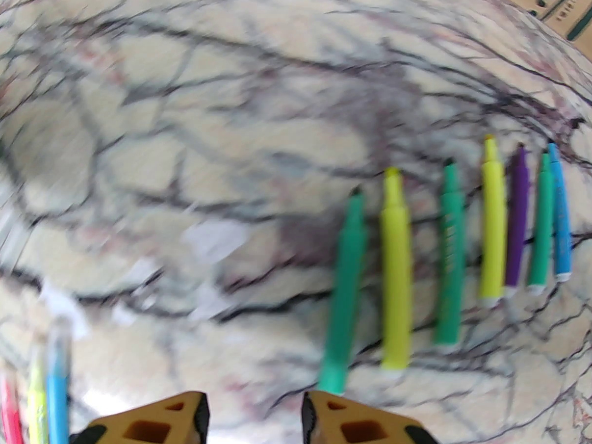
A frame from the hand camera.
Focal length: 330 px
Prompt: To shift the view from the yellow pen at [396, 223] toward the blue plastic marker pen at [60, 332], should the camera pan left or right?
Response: Left.

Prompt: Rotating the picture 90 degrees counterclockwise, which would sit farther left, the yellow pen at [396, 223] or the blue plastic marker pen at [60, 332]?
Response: The yellow pen.

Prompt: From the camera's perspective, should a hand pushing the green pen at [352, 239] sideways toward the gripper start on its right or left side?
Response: Right.

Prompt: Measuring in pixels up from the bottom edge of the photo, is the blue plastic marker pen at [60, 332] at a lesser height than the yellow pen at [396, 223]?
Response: Yes.

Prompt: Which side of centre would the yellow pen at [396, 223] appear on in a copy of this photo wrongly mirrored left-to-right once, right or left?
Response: Left.

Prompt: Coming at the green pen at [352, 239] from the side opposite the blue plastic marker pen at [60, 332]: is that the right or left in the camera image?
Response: Right.

